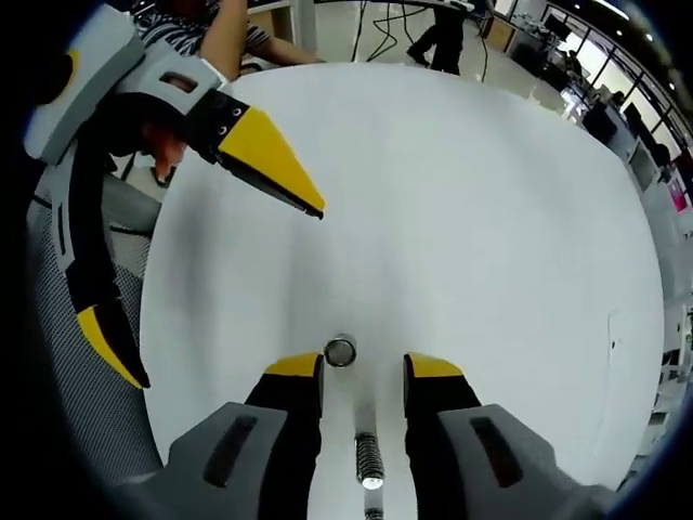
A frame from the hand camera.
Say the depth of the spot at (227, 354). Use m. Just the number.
0.147

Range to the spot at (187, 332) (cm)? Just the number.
15.0

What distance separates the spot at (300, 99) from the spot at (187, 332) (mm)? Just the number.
297

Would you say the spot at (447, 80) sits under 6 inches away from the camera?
No.

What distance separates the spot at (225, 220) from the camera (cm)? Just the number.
18.4

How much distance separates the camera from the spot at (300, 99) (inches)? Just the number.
9.6

